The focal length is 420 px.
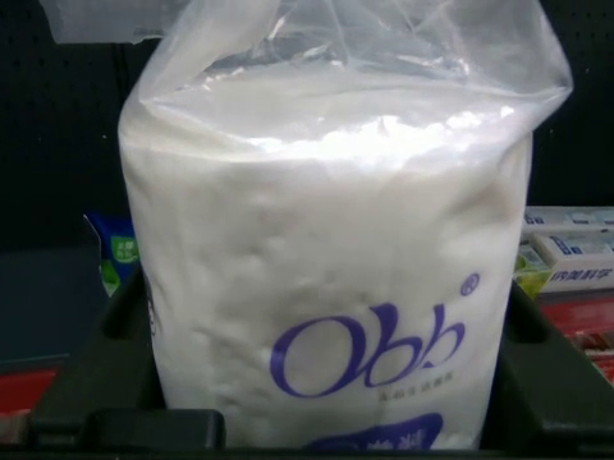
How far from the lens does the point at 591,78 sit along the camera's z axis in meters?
0.689

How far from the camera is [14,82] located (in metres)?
0.437

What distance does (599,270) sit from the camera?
0.457m

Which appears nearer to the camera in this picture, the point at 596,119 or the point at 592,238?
the point at 592,238

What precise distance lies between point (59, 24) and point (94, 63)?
50mm

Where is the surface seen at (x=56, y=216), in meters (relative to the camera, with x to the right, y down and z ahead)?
(-0.294, -0.016, 0.475)

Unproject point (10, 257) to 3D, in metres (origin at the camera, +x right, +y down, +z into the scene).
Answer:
(-0.304, 0.028, 0.411)

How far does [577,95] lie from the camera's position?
0.697 metres

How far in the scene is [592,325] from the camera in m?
0.484

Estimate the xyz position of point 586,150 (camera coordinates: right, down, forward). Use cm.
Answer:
(48.8, -14.1, 78.0)

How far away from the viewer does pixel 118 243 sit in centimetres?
31.1

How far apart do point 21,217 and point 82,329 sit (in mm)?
210

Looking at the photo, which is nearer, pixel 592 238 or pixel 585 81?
pixel 592 238

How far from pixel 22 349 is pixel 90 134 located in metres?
0.268

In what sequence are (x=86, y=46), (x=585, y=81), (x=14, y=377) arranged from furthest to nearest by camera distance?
1. (x=585, y=81)
2. (x=86, y=46)
3. (x=14, y=377)

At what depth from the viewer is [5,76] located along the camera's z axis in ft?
1.413

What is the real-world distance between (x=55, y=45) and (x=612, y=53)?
76.6 centimetres

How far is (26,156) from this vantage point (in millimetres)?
474

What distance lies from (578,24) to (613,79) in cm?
14.0

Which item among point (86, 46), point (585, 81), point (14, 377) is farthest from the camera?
point (585, 81)

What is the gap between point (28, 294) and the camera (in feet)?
1.239

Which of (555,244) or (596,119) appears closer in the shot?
(555,244)

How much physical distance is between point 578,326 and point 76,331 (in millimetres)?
509
